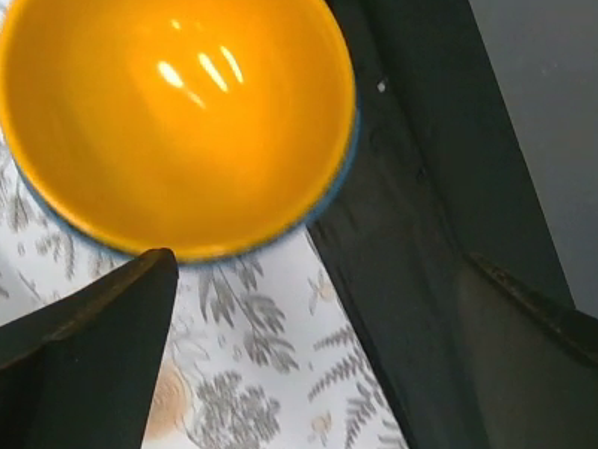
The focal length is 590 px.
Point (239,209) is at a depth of 200 mm.
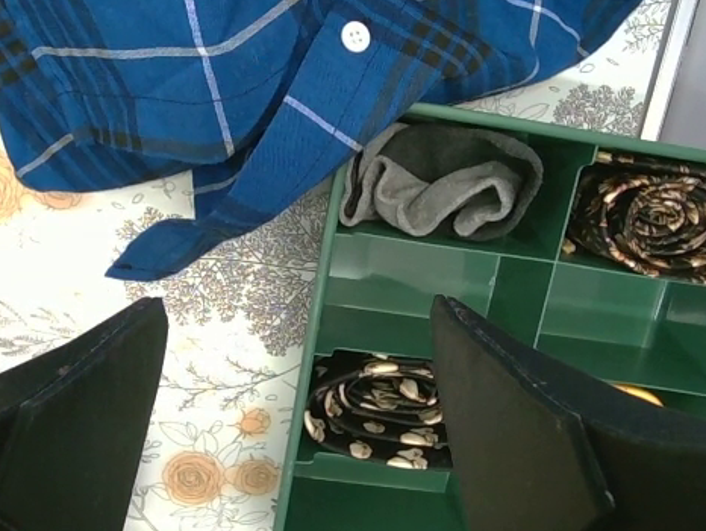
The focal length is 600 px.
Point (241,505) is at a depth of 394 mm.
